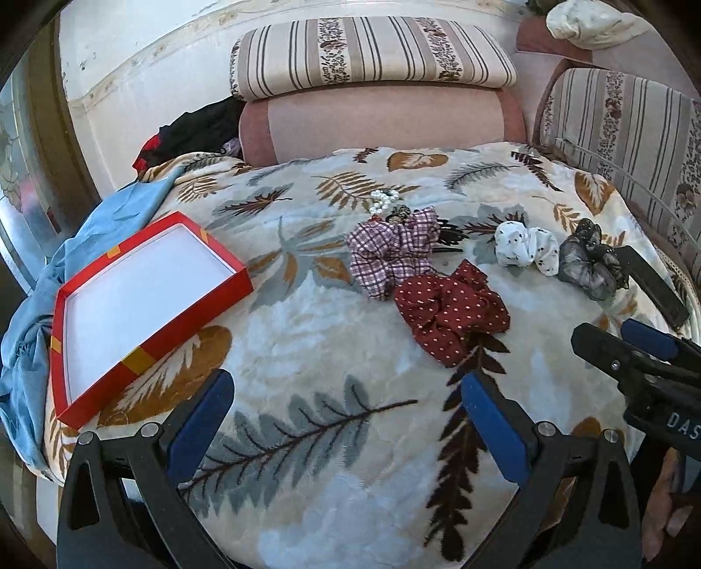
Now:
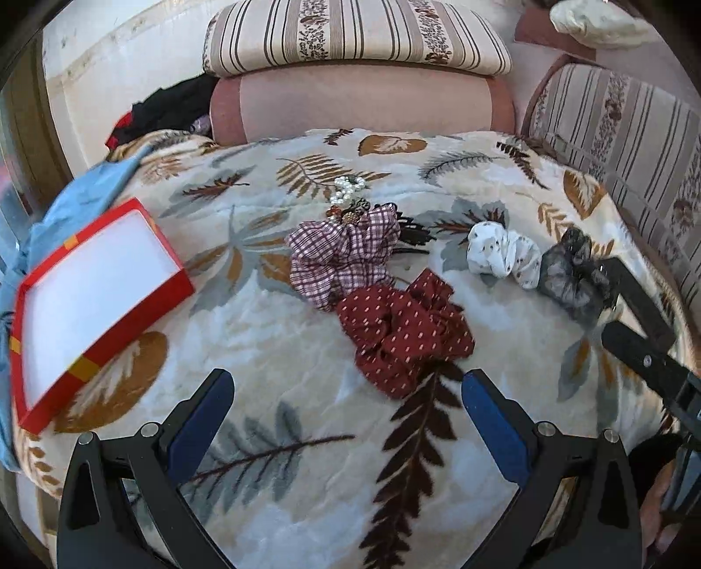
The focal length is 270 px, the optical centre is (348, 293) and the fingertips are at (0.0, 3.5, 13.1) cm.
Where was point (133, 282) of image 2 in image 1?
[187, 285]
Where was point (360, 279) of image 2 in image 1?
[410, 270]
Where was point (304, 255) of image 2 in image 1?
[364, 248]
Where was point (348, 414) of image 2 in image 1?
[410, 383]
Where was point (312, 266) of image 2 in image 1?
[370, 259]
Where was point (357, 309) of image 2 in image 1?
[411, 292]
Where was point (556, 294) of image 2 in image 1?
[574, 278]
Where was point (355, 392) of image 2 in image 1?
[415, 364]
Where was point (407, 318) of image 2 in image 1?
[454, 296]
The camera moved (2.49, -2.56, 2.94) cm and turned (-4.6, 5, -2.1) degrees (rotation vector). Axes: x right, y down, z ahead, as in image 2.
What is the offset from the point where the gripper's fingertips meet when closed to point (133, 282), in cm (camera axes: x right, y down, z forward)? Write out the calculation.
Same point in image 1: (187, 285)
Lens distortion: noticeable, but triangulation still works here
Corrected for the turn = (187, 285) rotated by (4.6, -5, 2.1) degrees = (153, 255)
Shift in y = 255 - 282 = -27 px
Pixels from centre = 255 - 293 = -38 px
Depth = (focal length * move down - pixels from centre * move ahead) / shift = (270 * (-2.56) - (-38) * 2.94) / (-27) = (-691.2 - (-111.72)) / (-27) = -579.48 / (-27) = 21.5 cm
Right of the camera: about -22.5 cm
Down from the camera: about -1.1 cm
From the fingertips = (right, down, depth) - fingertips = (-22.5, -1.1, 21.5) - (0.0, 3.5, 13.1) = (-22.5, -4.6, 8.4) cm
Is that point where the fingertips would close? no
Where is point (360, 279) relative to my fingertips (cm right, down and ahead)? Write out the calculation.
Same point in image 1: (410, 270)
Lens distortion: small
Corrected for the turn = (410, 270) rotated by (4.6, -5, 2.1) degrees = (387, 250)
Shift in y = 250 - 279 = -29 px
Pixels from centre = 250 - 293 = -43 px
Depth = (focal length * move down - pixels from centre * move ahead) / shift = (270 * (-2.56) - (-43) * 2.94) / (-29) = (-691.2 - (-126.42)) / (-29) = -564.78 / (-29) = 19.5 cm
Right of the camera = (x - centre x) * depth / focal length = (360 - 348) * 19.5 / 270 = 0.9 cm
Down from the camera = (y - centre y) * depth / focal length = (279 - 293) * 19.5 / 270 = -1.0 cm
From the fingertips = (right, down, depth) - fingertips = (0.9, -1.0, 19.5) - (0.0, 3.5, 13.1) = (0.9, -4.5, 6.4) cm
Is that point where the fingertips would close? no
